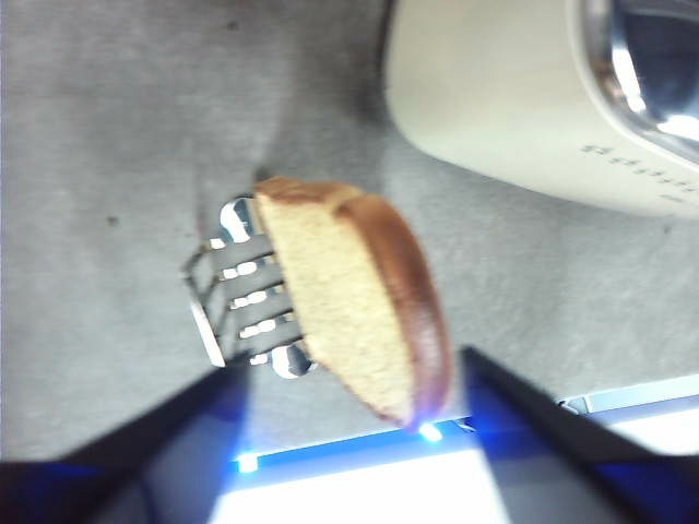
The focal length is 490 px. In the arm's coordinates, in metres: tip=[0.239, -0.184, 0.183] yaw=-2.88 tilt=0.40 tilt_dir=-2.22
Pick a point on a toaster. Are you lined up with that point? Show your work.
Toaster: at (492, 98)
Going straight down, the gripper lands at: (266, 275)
Gap right in the picture ≈ 0.072 m
Gap up in the picture ≈ 0.083 m
Picture right, in the arm's axes = (cos(yaw), sin(yaw)) = (cos(-2.88), sin(-2.88)) = (-0.966, -0.259)
Picture up, in the arm's axes = (-sin(yaw), cos(yaw)) = (0.259, -0.966)
Move = gap right × picture right + gap up × picture up = 0.072 × (-0.966, -0.259) + 0.083 × (0.259, -0.966) = (-0.048, -0.099) m
Target = tip + move = (0.239, -0.184) + (-0.048, -0.099) = (0.191, -0.283) m
Distance to move = √((-0.048)² + (-0.099)²) = 0.110 m
Lined up (within 0.02 m)? 0.110 ≥ 0.02, so no
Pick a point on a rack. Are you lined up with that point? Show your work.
Rack: at (235, 296)
Going straight down, the gripper lands at: (266, 275)
Gap right in the picture ≈ -0.018 m
Gap up in the picture ≈ -0.011 m
Picture right, in the arm's axes = (cos(yaw), sin(yaw)) = (cos(-2.88), sin(-2.88)) = (-0.966, -0.259)
Picture up, in the arm's axes = (-sin(yaw), cos(yaw)) = (0.259, -0.966)
Move = gap right × picture right + gap up × picture up = -0.018 × (-0.966, -0.259) + (-0.011) × (0.259, -0.966) = (0.015, 0.015) m
Target = tip + move = (0.239, -0.184) + (0.015, 0.015) = (0.254, -0.169) m
Distance to move = √(0.015² + 0.015²) = 0.021 m
Lined up (within 0.02 m)? 0.021 ≥ 0.02, so no
